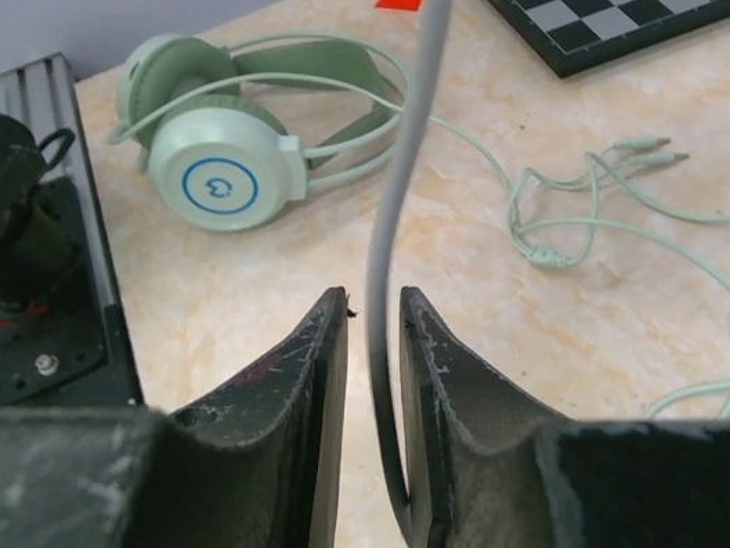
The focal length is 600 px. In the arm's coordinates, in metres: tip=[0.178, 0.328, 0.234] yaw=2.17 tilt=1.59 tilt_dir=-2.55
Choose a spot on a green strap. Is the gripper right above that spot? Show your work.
Green strap: at (335, 60)
Spot straight below the gripper: (435, 531)
Gap right in the image: about -0.061 m
Gap up in the image: about 0.353 m
Image right, in the arm's axes = (cos(yaw), sin(yaw)) = (cos(2.17), sin(2.17)) = (-0.564, 0.826)
Image up, in the arm's axes = (-sin(yaw), cos(yaw)) = (-0.826, -0.564)
Move = gap right * image right + gap up * image up = -0.061 * (-0.564, 0.826) + 0.353 * (-0.826, -0.564) = (-0.257, -0.249) m
Target = tip + move = (0.178, 0.328) + (-0.257, -0.249) = (-0.079, 0.079) m
Distance to move = sqrt((-0.257)^2 + (-0.249)^2) = 0.358 m
Lined up (within 0.02 m)? 0.358 >= 0.02, so no
